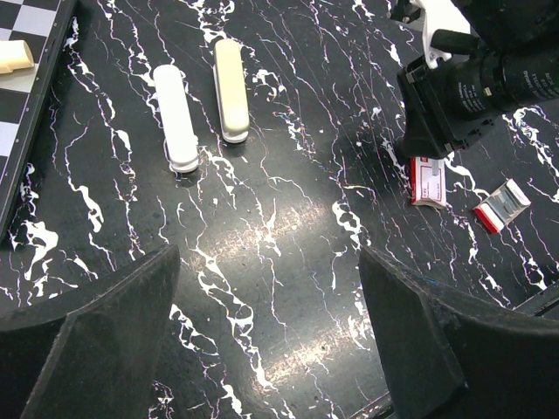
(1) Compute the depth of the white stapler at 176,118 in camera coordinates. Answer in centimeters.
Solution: 34.3cm, roughly.
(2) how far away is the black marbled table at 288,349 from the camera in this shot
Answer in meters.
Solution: About 0.344m.
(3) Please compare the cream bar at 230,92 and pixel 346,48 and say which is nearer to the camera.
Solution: The cream bar at 230,92 is nearer.
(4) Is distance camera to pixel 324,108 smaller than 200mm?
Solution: no
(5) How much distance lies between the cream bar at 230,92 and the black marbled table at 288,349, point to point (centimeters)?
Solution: They're about 27.3cm apart.
